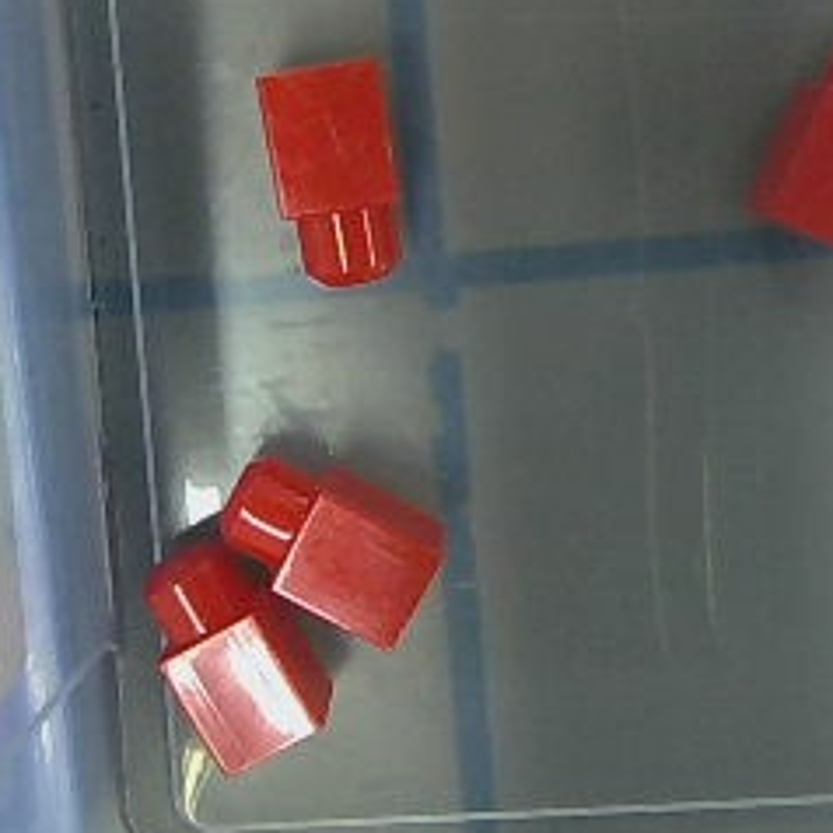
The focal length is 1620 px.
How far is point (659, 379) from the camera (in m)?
0.445
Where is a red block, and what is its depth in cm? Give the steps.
Position in the image: (344, 544)
Opposite edges: (231, 493), (425, 590)
Span in the image = sqrt((425 - 231)^2 + (590 - 493)^2) = 217 px
Physical span: about 5.7 cm
Depth = focal length * physical span / span in the image = 1620 * 5.7 / 217 = 42.6 cm
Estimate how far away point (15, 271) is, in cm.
40.4
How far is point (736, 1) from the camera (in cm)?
42.9
